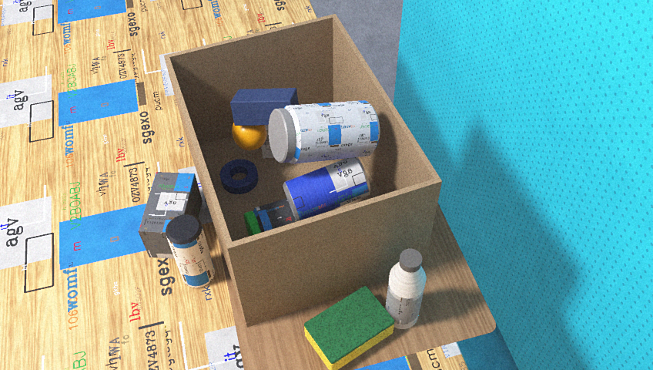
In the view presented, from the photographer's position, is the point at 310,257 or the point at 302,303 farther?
the point at 302,303

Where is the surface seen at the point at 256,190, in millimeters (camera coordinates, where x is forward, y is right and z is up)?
(1123, -126, -10)

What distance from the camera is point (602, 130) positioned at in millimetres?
1076

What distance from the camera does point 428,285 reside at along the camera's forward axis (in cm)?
100.1

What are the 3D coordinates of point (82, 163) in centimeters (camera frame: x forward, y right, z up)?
(117.2, -45.6, 3.9)

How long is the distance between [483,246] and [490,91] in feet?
1.509

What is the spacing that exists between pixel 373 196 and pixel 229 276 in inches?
11.33

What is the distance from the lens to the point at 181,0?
58.61 inches

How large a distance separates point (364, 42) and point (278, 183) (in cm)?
151.1

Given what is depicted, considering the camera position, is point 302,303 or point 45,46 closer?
point 302,303

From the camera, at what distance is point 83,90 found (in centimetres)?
129.7

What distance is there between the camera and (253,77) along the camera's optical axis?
1.117 meters

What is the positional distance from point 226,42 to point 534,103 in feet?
2.095

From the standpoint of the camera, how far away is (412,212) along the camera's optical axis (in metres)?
0.884

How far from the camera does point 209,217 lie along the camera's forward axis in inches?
42.95

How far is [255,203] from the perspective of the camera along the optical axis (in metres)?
1.104

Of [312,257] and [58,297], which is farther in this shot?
[58,297]
